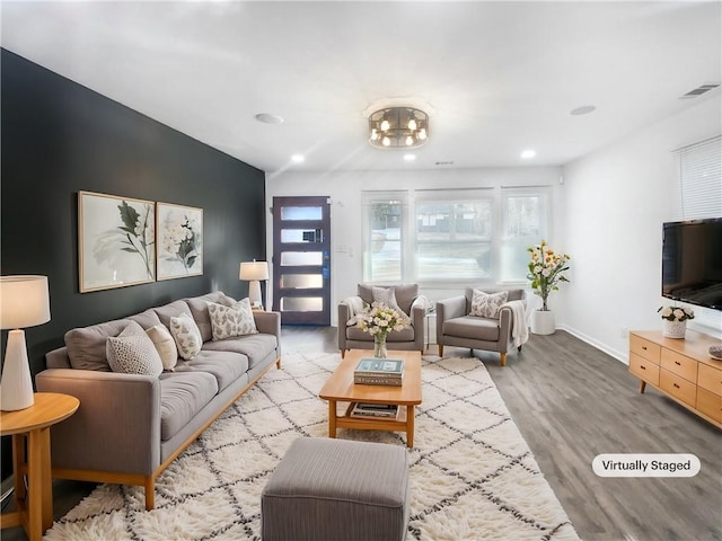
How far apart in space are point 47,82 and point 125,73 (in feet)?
1.57

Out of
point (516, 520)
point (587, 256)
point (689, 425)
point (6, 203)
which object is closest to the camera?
point (516, 520)

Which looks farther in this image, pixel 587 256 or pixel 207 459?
pixel 587 256

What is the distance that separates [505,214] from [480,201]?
0.46 m

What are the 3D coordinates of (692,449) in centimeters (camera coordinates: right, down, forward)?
(218, 118, 254)

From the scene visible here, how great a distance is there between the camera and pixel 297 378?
3.92 m

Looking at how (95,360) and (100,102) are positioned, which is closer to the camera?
(95,360)

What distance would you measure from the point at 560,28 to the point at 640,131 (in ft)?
8.86

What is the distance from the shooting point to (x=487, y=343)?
4371 mm

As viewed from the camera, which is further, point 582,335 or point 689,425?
point 582,335

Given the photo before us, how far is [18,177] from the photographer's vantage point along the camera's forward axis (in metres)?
2.35

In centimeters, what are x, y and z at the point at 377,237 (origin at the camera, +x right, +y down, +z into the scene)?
(27, -55, 634)

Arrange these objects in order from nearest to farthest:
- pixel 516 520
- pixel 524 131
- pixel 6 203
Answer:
pixel 516 520 < pixel 6 203 < pixel 524 131

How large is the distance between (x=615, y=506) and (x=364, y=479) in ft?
4.65

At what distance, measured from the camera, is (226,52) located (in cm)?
235

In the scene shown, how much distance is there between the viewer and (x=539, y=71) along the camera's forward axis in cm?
264

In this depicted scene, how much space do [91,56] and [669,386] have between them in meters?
4.73

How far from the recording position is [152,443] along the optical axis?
2.05m

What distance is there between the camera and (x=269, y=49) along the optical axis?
231 cm

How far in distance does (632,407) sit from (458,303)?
2.07 metres

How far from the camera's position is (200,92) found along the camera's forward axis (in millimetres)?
2982

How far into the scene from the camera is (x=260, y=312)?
4.12m

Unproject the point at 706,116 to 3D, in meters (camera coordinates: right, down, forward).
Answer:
(2.94, -1.31, 3.27)
